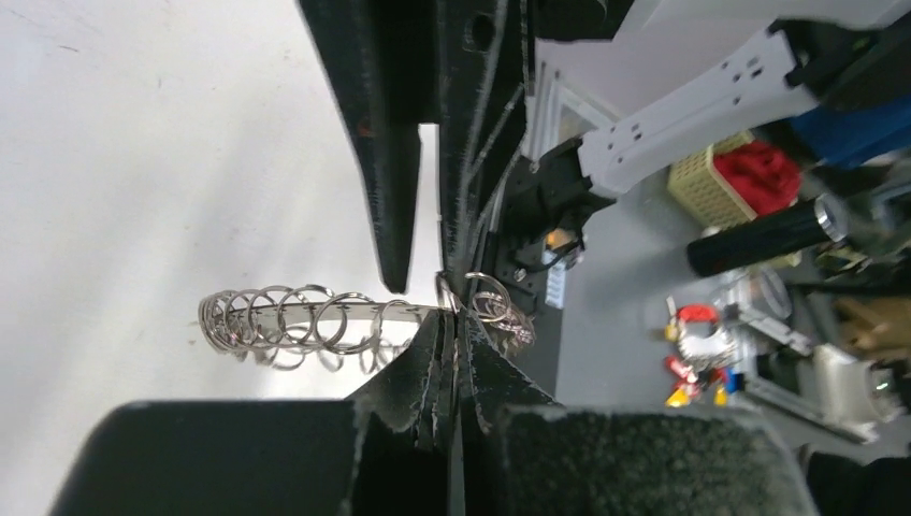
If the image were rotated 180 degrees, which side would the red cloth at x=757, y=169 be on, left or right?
left
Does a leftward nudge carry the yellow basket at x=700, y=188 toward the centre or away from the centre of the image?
toward the centre
